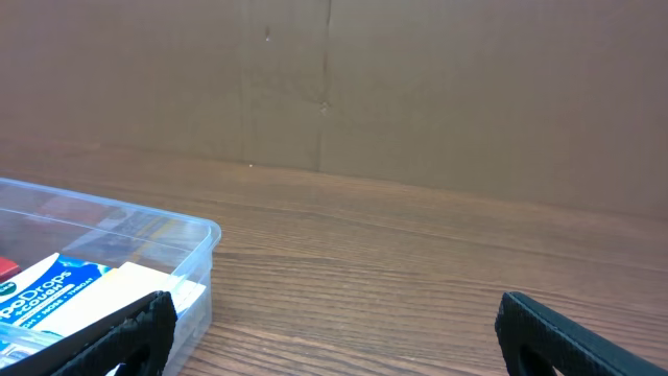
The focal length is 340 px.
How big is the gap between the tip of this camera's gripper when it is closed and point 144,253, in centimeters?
28.0

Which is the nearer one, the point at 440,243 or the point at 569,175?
the point at 440,243

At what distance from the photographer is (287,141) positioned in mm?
622

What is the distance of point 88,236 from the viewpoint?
32.1cm

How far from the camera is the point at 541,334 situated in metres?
0.07

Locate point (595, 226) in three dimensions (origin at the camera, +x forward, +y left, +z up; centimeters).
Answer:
(53.6, -42.2, -6.3)

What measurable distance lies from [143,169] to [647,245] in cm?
81.0

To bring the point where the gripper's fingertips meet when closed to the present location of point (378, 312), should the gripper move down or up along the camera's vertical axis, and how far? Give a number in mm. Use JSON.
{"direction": "down", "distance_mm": 92}

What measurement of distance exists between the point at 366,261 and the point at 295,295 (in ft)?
0.34

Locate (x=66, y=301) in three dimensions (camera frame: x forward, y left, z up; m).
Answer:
(0.276, 0.218, -0.095)

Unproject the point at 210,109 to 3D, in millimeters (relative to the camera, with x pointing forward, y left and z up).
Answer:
(618, 220, 141)

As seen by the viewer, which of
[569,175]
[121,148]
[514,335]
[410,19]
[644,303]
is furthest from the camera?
[121,148]

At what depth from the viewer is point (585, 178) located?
1.869ft

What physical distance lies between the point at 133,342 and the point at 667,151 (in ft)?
2.44

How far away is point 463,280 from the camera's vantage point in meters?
0.40

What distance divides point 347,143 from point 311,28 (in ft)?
0.65

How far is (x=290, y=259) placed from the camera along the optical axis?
1.327 feet

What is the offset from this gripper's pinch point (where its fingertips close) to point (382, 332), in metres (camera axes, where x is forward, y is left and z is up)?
(0.224, -0.049, -0.103)

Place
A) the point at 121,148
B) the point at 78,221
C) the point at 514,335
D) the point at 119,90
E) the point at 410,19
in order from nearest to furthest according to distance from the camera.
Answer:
the point at 514,335 < the point at 78,221 < the point at 410,19 < the point at 119,90 < the point at 121,148

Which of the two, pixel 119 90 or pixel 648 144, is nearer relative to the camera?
pixel 648 144

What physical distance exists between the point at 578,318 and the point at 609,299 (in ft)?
0.21

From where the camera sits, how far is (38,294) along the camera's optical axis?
281 millimetres

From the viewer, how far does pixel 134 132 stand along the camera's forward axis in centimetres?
65.9

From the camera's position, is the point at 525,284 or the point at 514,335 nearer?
the point at 514,335

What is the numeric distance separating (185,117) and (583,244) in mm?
688

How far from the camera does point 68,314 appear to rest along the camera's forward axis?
26.3 centimetres

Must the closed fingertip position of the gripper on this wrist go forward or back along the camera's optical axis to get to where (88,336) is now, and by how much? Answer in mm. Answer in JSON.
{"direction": "back", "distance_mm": 28}
